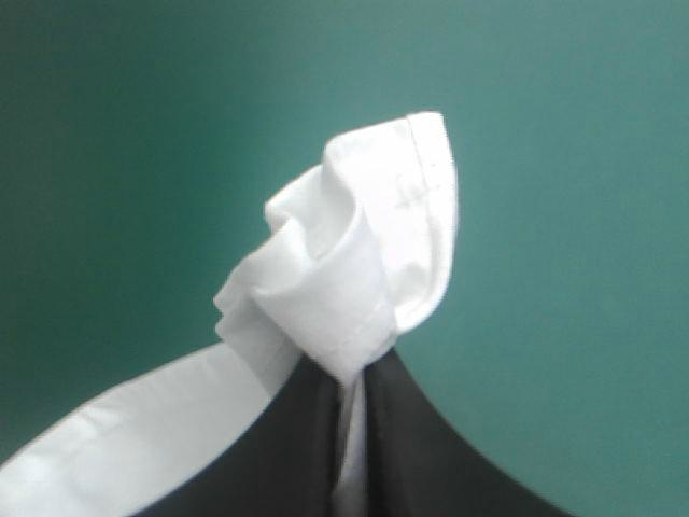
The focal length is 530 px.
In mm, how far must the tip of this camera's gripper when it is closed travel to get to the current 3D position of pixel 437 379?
228

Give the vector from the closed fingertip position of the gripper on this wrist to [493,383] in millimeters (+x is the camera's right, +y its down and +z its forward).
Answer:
(92, 62, 211)

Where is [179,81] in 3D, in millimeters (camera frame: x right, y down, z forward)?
(-120, -112, 393)

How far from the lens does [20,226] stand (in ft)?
1.210

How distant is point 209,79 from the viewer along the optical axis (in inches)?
15.44

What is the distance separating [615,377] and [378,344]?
11.15 inches

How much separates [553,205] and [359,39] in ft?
0.605

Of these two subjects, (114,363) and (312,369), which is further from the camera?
(114,363)

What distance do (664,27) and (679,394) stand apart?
25.9cm

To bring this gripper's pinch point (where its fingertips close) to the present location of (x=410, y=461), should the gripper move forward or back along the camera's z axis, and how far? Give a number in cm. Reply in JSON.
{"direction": "back", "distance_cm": 5.0}

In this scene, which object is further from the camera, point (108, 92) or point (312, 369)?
point (108, 92)

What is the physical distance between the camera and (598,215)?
0.360 meters

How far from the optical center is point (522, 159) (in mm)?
371

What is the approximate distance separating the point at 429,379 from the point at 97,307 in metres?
0.221

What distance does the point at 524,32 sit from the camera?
39.4 centimetres

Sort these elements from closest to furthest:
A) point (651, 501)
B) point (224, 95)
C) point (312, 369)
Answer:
1. point (312, 369)
2. point (651, 501)
3. point (224, 95)

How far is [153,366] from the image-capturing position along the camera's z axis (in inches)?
13.45

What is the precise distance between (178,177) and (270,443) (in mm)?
324

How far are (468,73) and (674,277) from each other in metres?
0.194

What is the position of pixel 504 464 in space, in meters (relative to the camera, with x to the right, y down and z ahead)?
(0.096, 0.138, 0.320)

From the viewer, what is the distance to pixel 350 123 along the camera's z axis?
381 millimetres

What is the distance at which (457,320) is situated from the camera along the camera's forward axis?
1.128ft

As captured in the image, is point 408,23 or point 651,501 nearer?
point 651,501

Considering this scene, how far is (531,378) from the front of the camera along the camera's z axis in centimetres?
33.3

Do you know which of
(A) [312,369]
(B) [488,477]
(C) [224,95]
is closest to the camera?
(B) [488,477]

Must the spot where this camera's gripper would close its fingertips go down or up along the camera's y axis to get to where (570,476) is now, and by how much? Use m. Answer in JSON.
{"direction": "down", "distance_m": 0.111}

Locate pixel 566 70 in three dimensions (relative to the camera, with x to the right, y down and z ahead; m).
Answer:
(0.161, -0.117, 0.386)
